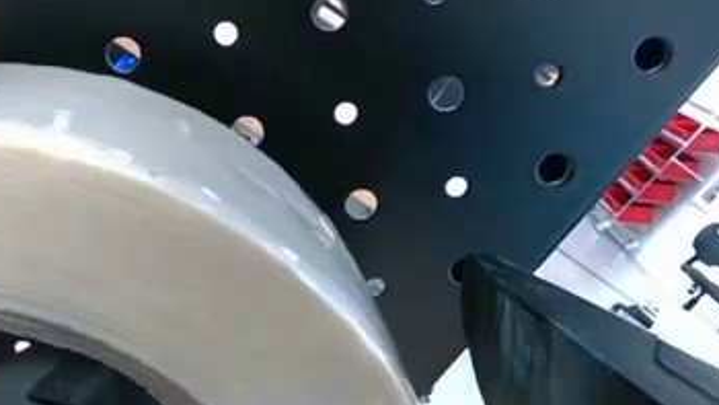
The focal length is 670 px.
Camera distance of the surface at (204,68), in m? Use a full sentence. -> The image puts the surface at (204,68) at a depth of 0.109 m.
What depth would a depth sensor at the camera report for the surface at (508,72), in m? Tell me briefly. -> The depth at the surface at (508,72) is 0.117 m.
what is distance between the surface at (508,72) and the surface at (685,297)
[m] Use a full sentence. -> A straight line from the surface at (508,72) to the surface at (685,297) would be 4.188 m long.
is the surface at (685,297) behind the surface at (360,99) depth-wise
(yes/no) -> yes
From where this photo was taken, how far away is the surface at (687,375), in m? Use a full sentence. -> Judging by eye, the surface at (687,375) is 0.072 m from the camera.
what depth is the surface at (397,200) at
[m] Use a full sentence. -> The image puts the surface at (397,200) at a depth of 0.124 m.
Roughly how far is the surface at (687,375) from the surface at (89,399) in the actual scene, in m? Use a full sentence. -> Measured point to point, the surface at (687,375) and the surface at (89,399) are 0.058 m apart.
